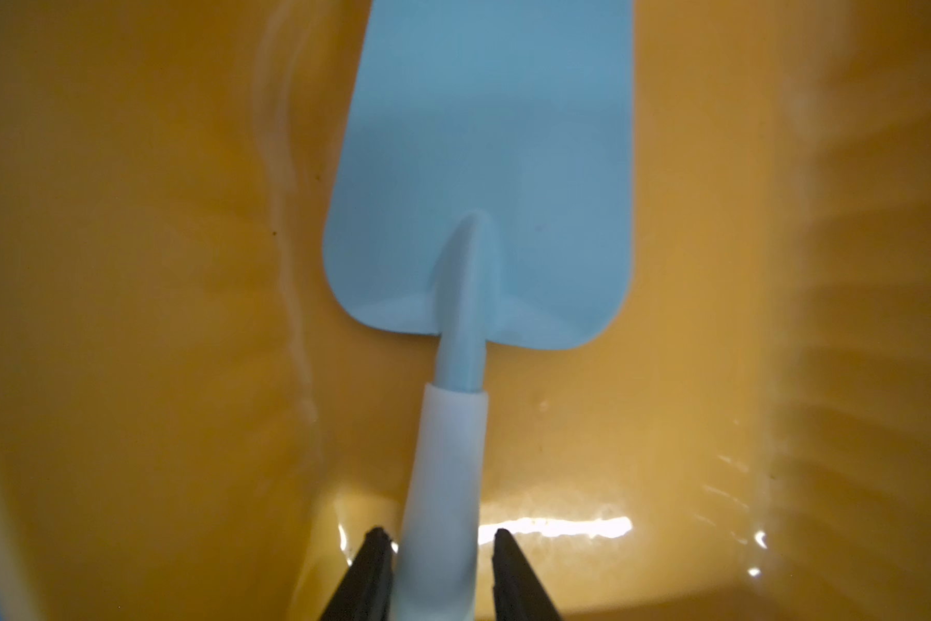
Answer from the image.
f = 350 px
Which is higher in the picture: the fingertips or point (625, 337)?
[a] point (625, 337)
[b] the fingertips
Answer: [a] point (625, 337)
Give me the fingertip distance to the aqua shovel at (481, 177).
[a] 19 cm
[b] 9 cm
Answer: [b] 9 cm
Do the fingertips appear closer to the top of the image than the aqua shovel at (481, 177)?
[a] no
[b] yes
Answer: [a] no
